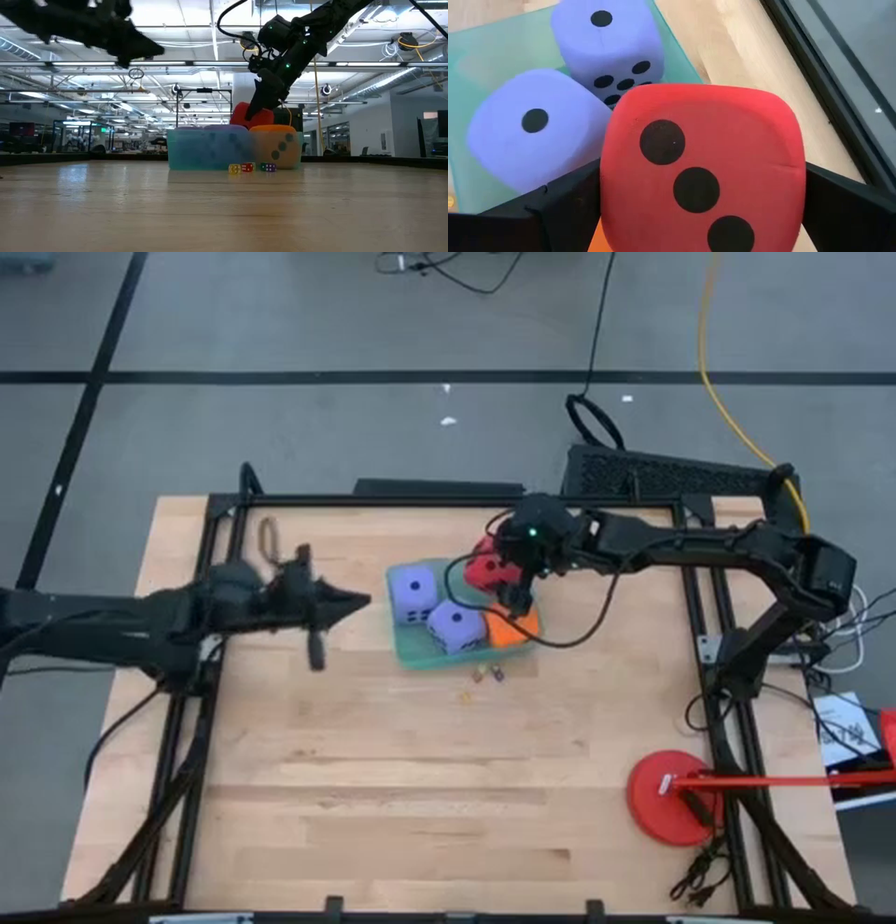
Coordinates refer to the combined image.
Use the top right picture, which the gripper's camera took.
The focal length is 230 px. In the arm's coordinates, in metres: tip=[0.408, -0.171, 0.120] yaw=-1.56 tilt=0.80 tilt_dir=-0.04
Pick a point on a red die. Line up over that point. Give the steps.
Red die: pixel (700, 168)
Going straight down, the gripper lands at: (695, 166)
Error right in the image ≈ -0.002 m
Error up in the image ≈ -0.008 m
Image right, in the arm's axes = (cos(yaw), sin(yaw)) = (cos(-1.56), sin(-1.56)) = (0.011, -1.000)
Image up, in the arm's axes = (-sin(yaw), cos(yaw)) = (1.000, 0.011)
Move = error right · image right + error up · image up = -0.002 · (0.011, -1.000) + (-0.008) · (1.000, 0.011) = (-0.008, 0.002) m
Target = tip + move = (0.408, -0.171) + (-0.008, 0.002) = (0.400, -0.169) m
Length of the move = √((-0.008)² + 0.002²) = 0.008 m
Lined up already (within 0.02 m)? 0.008 < 0.02, so yes
